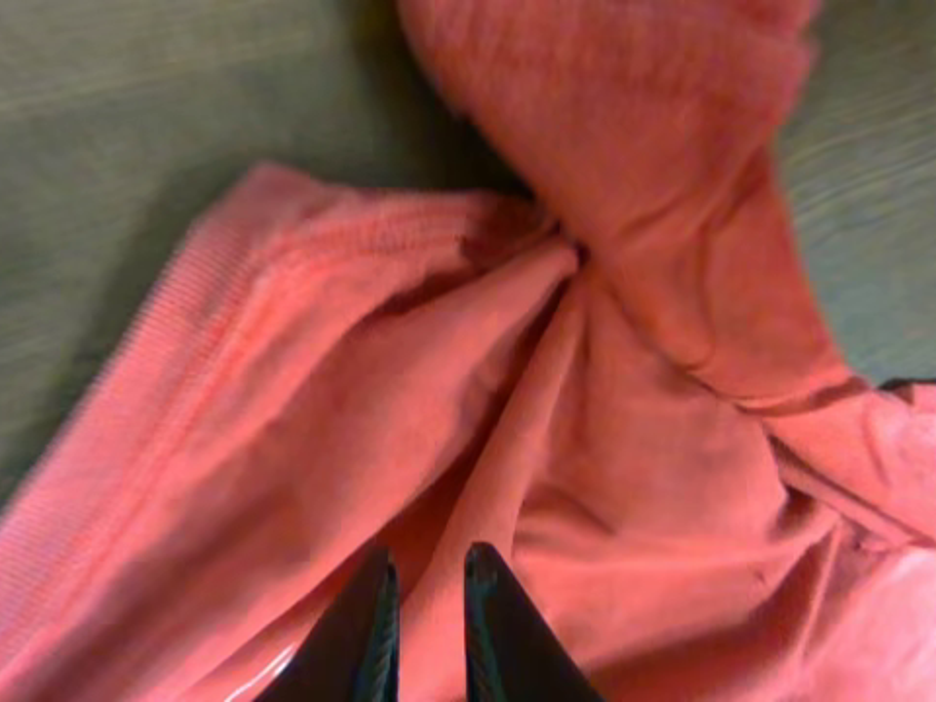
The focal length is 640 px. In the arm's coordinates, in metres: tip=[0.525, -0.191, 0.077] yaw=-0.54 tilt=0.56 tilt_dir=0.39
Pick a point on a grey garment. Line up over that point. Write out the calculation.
Grey garment: at (38, 127)
Where the gripper would land: (339, 485)
Gap right in the picture: about -0.067 m
Gap up in the picture: about 0.083 m
Picture right, in the arm's axes = (cos(yaw), sin(yaw)) = (cos(-0.54), sin(-0.54)) = (0.858, -0.514)
Picture up, in the arm's axes = (-sin(yaw), cos(yaw)) = (0.514, 0.858)
Move = gap right * picture right + gap up * picture up = -0.067 * (0.858, -0.514) + 0.083 * (0.514, 0.858) = (-0.015, 0.106) m
Target = tip + move = (0.525, -0.191) + (-0.015, 0.106) = (0.510, -0.085) m
Distance to move = sqrt((-0.015)^2 + 0.106^2) = 0.107 m
Lined up to begin with (within 0.02 m)? 0.107 >= 0.02, so no
